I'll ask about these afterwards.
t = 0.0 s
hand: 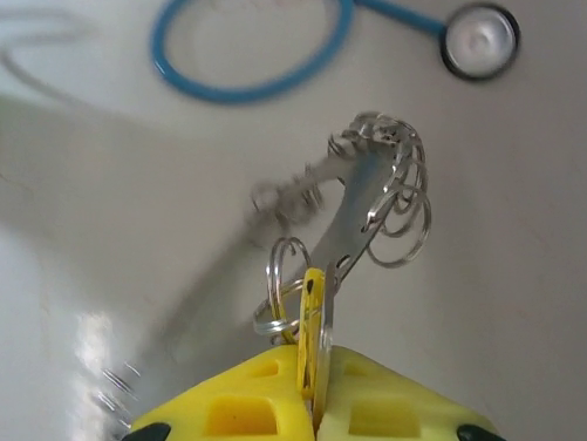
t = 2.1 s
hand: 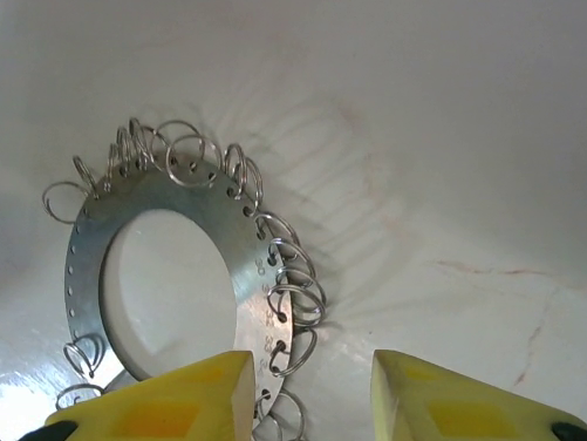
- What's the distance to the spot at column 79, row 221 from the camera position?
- approx. 24.3 cm
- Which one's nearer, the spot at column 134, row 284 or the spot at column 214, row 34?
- the spot at column 214, row 34
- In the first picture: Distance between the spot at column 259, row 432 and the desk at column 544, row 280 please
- approx. 20.0 cm
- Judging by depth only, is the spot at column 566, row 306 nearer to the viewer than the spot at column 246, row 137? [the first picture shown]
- yes
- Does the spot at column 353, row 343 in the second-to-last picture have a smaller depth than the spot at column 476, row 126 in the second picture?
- no
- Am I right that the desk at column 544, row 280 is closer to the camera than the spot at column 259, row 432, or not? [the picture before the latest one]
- no
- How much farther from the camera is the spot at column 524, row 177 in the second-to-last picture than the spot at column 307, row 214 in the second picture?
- 7.0 cm
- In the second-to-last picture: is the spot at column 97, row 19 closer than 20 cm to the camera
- no
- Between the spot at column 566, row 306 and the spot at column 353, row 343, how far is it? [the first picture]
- approx. 10.7 cm
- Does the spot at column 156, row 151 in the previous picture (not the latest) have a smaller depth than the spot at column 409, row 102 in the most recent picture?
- no
